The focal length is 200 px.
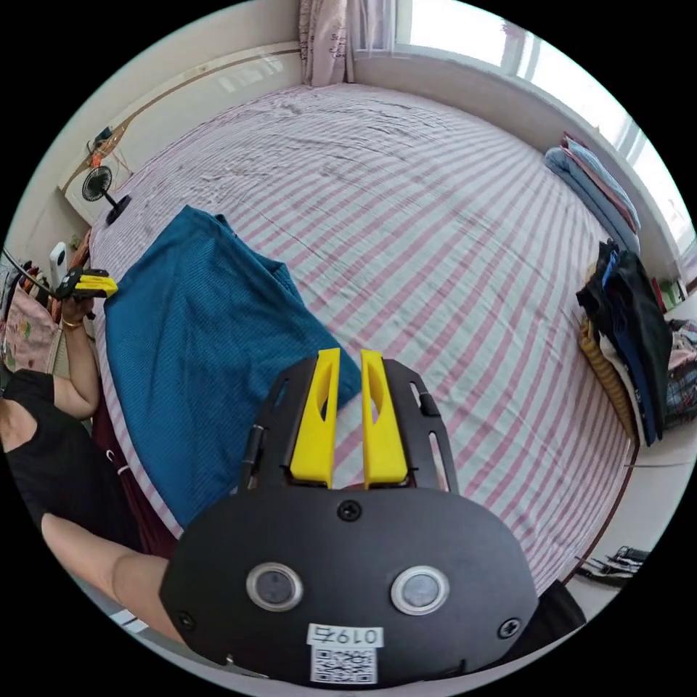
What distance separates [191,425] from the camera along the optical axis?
0.228m

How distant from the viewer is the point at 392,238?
296 mm

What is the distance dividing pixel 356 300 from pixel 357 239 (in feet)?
0.372

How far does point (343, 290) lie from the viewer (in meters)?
0.275

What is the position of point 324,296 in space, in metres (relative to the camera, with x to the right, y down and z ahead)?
(-0.037, -0.080, 0.274)

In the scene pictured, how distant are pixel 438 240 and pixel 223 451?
0.454 meters

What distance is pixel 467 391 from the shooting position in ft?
0.759

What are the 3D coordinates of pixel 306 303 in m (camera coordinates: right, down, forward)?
(-0.062, -0.071, 0.273)

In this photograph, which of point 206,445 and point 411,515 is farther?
point 206,445

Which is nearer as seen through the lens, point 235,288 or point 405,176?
point 235,288

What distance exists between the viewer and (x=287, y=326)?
25.5cm

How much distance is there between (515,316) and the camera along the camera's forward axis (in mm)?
254

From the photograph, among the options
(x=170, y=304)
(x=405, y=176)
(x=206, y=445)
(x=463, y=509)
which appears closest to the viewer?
(x=463, y=509)

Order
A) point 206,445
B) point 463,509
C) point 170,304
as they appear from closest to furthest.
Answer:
point 463,509 < point 206,445 < point 170,304

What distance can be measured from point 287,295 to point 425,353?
19.4 cm

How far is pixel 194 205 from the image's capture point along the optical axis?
36.9cm

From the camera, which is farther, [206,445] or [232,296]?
[232,296]

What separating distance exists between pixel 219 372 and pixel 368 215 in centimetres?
34.4

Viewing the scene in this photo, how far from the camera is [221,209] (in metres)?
0.337

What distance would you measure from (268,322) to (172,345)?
0.179 metres

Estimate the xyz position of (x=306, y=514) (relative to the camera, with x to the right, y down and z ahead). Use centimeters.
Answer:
(-1.2, 4.2, 4.3)

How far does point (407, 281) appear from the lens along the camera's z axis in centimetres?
27.4

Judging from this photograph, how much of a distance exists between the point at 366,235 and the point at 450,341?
0.211 metres
